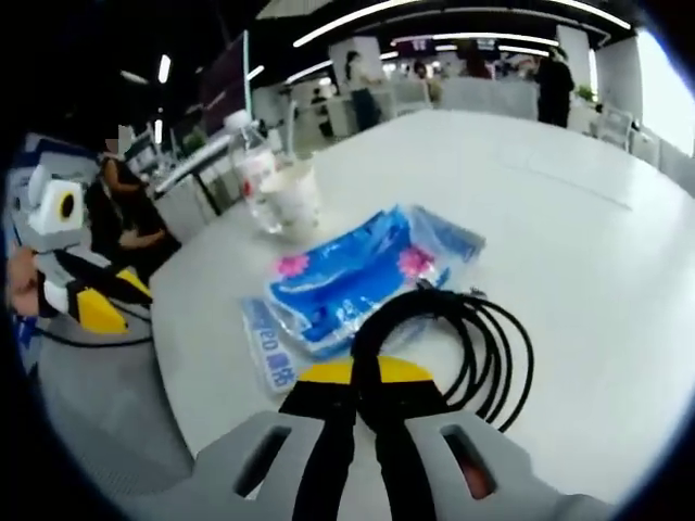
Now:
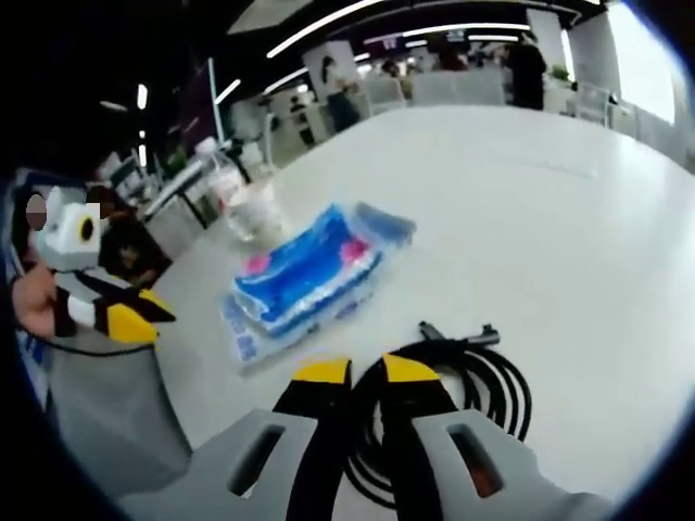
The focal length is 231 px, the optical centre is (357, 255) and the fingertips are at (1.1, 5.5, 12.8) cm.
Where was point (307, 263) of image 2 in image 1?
[361, 273]
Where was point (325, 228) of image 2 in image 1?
[387, 233]
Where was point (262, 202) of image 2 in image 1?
[299, 191]
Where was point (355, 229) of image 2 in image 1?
[419, 237]
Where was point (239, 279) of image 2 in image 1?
[275, 285]
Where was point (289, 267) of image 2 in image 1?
[341, 277]
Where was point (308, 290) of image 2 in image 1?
[364, 307]
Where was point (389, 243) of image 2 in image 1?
[453, 257]
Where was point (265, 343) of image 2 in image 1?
[304, 365]
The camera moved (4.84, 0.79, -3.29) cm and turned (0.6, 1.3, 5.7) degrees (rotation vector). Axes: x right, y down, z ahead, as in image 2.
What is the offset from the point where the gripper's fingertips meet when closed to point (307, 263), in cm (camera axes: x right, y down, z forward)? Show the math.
In image 1: (361, 273)
Lens distortion: small
Without the rotation = (361, 273) rotated by (-0.6, -1.3, -5.7) degrees = (358, 275)
Parallax in x = 358 - 307 = 51 px
Pixels from centre = 358 - 357 = 1 px
Depth = (focal length · move right - pixels from centre · move ahead) / parallax = (231 · 4.84 - 1 · (-3.29)) / 51 = (1118.04 - (-3.29)) / 51 = 1121.33 / 51 = 22.0 cm
Right of the camera = (x - centre x) · depth / focal length = (307 - 357) · 22.0 / 231 = -4.8 cm
Down from the camera = (y - centre y) · depth / focal length = (263 - 255) · 22.0 / 231 = 0.8 cm
Offset = (right, down, depth) - fingertips = (-4.8, 0.8, 22.0) - (1.1, 5.5, 12.8) = (-5.9, -4.7, 9.2) cm
Is that point where the fingertips would close? no
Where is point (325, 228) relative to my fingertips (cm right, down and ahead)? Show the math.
In image 1: (387, 233)
Lens distortion: small
Without the rotation = (387, 233) rotated by (-0.6, -1.3, -5.7) degrees = (379, 233)
Parallax in x = 379 - 325 = 54 px
Pixels from centre = 379 - 357 = 22 px
Depth = (focal length · move right - pixels from centre · move ahead) / parallax = (231 · 4.84 - 22 · (-3.29)) / 54 = (1118.04 - (-72.38)) / 54 = 1190.42 / 54 = 22.0 cm
Right of the camera = (x - centre x) · depth / focal length = (325 - 357) · 22.0 / 231 = -3.0 cm
Down from the camera = (y - centre y) · depth / focal length = (228 - 255) · 22.0 / 231 = -2.6 cm
Offset = (right, down, depth) - fingertips = (-3.0, -2.6, 22.0) - (1.1, 5.5, 12.8) = (-4.1, -8.1, 9.2) cm
Is that point where the fingertips would close? no
